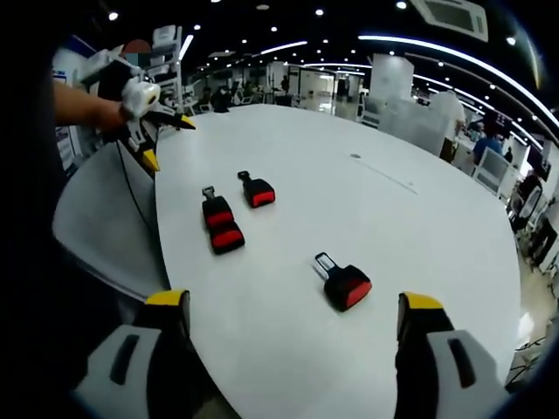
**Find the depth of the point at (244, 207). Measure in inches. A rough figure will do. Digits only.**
14

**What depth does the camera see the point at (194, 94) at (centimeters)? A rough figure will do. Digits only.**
459

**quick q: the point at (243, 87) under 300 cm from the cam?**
No.

